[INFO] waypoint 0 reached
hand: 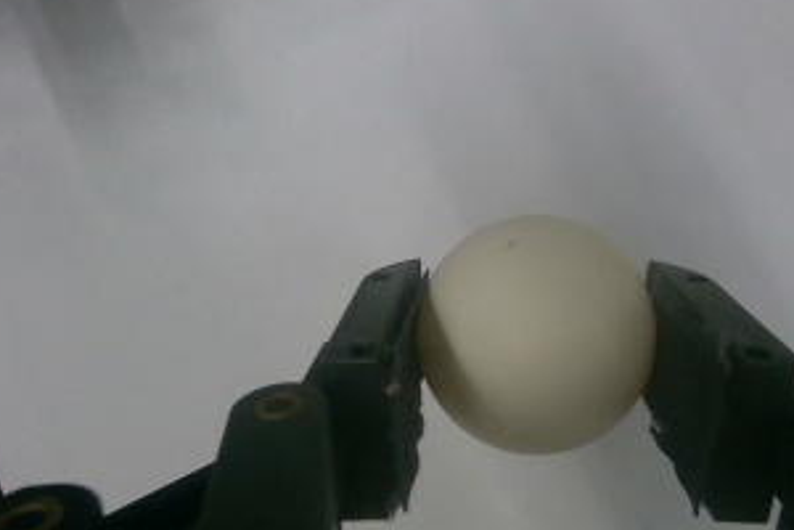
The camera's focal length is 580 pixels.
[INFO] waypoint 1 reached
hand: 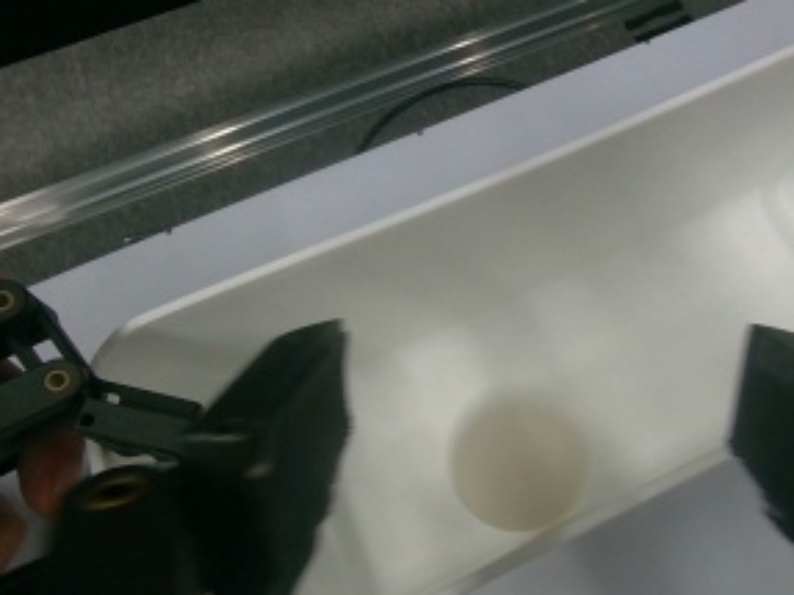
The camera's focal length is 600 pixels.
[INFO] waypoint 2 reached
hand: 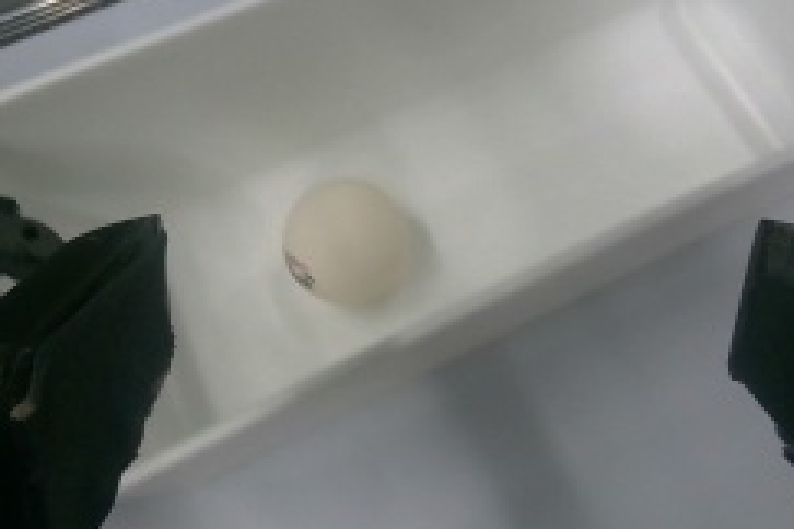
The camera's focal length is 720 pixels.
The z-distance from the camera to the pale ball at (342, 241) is 25.2 cm.
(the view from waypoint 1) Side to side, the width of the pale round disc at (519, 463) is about 5.3 cm.
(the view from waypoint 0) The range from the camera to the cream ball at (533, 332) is 7.3 cm.
